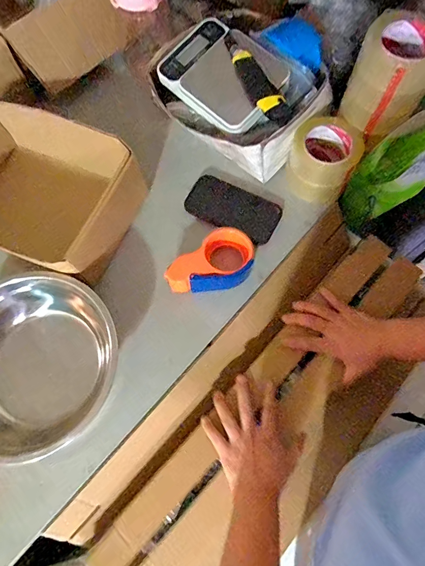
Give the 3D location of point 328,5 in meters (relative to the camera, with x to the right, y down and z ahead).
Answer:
(0.233, -0.558, 0.719)

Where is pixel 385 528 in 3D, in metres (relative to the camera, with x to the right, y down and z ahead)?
(0.125, 0.177, 0.258)

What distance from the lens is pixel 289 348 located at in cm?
56.9

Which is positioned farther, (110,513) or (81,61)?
(81,61)

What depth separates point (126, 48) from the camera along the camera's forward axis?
737 mm

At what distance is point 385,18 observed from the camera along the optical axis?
20.49 inches

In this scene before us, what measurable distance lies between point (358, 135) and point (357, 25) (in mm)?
318

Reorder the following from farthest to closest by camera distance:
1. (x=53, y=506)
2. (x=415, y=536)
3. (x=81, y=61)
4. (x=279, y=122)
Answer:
(x=81, y=61), (x=279, y=122), (x=53, y=506), (x=415, y=536)

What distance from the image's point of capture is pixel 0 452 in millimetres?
467

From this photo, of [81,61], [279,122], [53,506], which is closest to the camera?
[53,506]

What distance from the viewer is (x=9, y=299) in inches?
19.84

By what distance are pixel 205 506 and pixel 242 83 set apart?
2.339 ft

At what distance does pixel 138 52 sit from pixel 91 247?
0.46 meters

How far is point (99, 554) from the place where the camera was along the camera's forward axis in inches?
20.09

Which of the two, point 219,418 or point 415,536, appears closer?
point 415,536

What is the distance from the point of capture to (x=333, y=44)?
0.75 m

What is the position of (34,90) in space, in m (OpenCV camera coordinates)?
(-0.346, -0.376, 0.697)

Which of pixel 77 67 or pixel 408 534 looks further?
pixel 77 67

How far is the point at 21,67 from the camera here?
67.4cm

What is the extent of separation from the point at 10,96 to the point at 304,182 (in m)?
0.57

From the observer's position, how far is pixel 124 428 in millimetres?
540

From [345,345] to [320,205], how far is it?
0.24m

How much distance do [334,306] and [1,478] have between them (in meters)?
0.55
